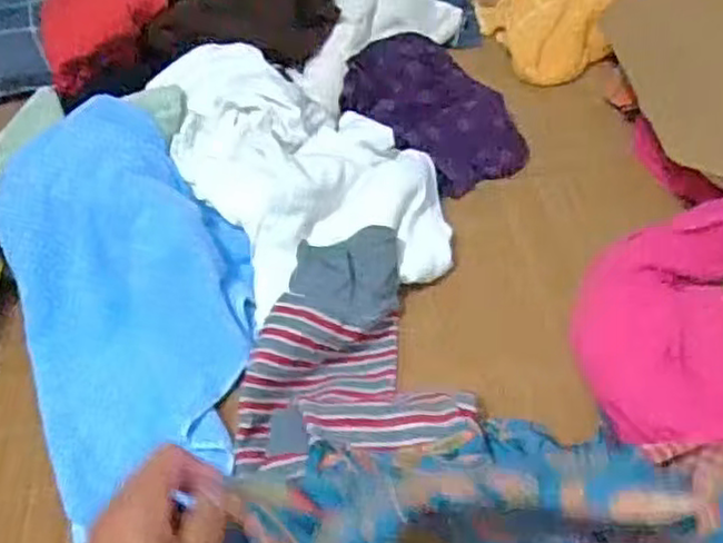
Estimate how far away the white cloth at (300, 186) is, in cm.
78.7
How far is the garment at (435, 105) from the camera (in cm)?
84.5
